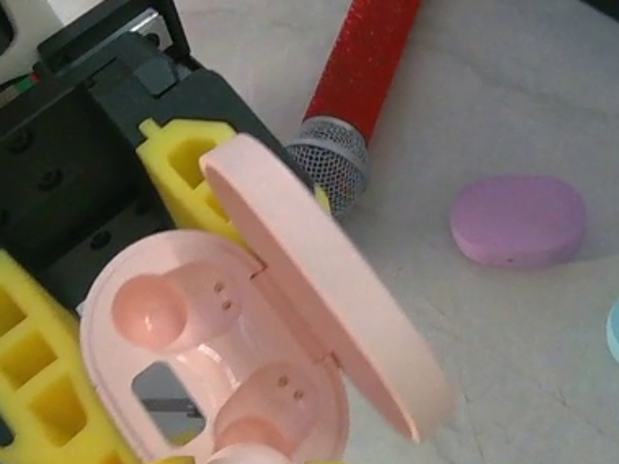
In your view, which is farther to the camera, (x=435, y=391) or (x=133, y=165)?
(x=133, y=165)

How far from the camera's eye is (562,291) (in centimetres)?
31.0

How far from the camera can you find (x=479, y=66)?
0.386 metres

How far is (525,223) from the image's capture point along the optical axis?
0.998 feet

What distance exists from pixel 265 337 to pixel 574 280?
23.0 cm

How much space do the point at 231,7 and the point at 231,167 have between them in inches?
16.16

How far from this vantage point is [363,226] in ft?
1.168

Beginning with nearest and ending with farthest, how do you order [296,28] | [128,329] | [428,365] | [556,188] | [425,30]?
[428,365]
[128,329]
[556,188]
[425,30]
[296,28]

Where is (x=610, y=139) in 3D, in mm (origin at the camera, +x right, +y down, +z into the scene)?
(150, -46, 340)

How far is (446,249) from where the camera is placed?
13.23 inches

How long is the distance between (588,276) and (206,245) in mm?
237

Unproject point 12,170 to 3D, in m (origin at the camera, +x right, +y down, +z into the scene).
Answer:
(-0.068, -0.014, 0.141)

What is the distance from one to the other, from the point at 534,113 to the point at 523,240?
9.3 cm

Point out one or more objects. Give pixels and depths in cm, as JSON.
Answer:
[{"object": "red microphone", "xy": [378, 22], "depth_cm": 37.8}, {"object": "purple case", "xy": [518, 219], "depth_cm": 30.6}]

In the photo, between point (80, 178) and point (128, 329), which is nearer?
point (128, 329)

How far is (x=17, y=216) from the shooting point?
15.0 centimetres

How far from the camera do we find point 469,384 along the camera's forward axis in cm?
30.0

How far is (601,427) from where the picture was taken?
27.8cm
